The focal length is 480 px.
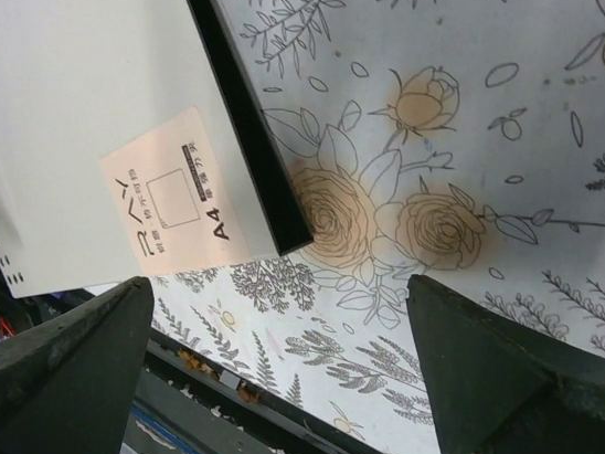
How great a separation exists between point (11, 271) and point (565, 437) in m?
0.381

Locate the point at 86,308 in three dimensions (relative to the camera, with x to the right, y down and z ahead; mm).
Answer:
(-51, 19, 111)

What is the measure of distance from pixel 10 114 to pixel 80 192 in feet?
0.234

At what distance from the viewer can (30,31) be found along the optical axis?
216mm

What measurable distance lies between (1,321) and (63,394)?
1.438 ft

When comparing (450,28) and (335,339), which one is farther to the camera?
(335,339)

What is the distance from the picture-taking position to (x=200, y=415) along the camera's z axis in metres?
0.299

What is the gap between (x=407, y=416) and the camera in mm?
190

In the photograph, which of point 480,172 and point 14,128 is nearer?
point 480,172

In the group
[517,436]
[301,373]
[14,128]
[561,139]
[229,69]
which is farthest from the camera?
[14,128]

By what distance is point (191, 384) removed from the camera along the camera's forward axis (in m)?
0.303

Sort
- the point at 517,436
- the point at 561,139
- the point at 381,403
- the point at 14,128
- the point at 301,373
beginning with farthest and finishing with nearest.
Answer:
the point at 14,128 > the point at 301,373 > the point at 381,403 > the point at 561,139 > the point at 517,436

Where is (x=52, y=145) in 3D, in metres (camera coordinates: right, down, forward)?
(-0.129, -0.042, 0.240)

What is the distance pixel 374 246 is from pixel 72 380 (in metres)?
0.104

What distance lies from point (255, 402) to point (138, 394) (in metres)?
0.119

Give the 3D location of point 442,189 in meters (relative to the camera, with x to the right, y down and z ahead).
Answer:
(0.041, -0.011, 0.141)

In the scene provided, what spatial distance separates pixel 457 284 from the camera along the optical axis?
0.152 m

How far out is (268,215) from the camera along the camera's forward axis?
0.165 m

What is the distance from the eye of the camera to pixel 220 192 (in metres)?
0.170

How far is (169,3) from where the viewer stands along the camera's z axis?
0.159 metres

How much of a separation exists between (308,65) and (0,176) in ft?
0.817

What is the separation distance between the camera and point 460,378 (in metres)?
0.107

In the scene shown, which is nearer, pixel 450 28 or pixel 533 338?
pixel 533 338
